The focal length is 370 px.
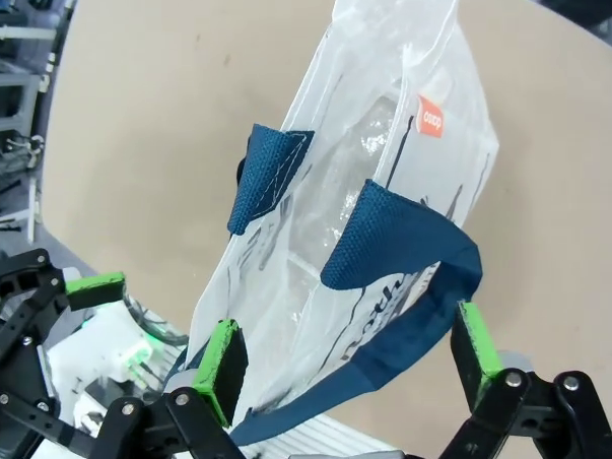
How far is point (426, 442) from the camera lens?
428 mm

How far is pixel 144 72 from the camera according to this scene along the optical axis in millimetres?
471

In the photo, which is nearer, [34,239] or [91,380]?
[91,380]

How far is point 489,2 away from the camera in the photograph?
1.016 feet

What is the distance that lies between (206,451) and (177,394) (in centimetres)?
2.4

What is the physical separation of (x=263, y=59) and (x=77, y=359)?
0.671 meters

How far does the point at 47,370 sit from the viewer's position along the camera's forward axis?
16.6 cm

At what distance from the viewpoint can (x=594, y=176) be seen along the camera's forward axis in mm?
309

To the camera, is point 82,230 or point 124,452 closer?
point 124,452

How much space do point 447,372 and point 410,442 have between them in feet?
0.415

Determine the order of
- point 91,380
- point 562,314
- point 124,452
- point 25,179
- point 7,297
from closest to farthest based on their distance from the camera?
point 124,452 < point 7,297 < point 562,314 < point 91,380 < point 25,179

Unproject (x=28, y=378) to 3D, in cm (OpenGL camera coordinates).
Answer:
(-15.7, -8.3, -15.5)

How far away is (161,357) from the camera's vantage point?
2.341 feet

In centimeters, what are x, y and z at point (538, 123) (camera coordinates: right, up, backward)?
(24.2, 11.2, -32.1)

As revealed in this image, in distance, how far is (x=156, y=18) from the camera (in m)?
0.450

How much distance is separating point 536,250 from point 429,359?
0.589ft

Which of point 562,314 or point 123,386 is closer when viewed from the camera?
point 562,314

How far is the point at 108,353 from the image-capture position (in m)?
0.694

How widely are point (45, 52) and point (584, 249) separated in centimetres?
248.1

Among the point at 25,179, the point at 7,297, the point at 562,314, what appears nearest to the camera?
the point at 7,297

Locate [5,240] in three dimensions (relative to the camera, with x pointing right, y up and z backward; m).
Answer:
(-2.210, -0.069, -2.076)

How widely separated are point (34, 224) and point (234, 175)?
2.181 metres

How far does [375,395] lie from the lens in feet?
1.437
